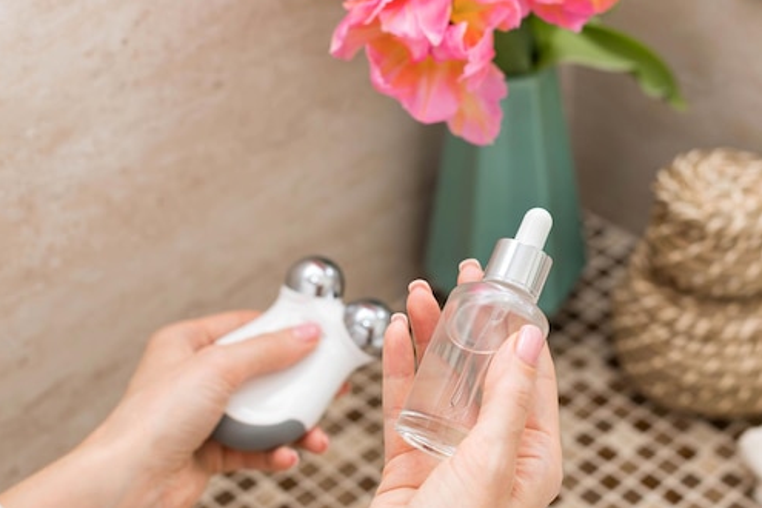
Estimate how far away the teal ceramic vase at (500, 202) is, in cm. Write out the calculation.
Opposite edges: (554, 69), (444, 292)
Actual size ~ 23.1 cm
Apparent size = sqrt((554 - 444)**2 + (292 - 69)**2) = 249 px
Focal length ~ 1250 px
Depth = focal length * actual size / apparent size = 1250 * 23.1 / 249 = 116.0 cm
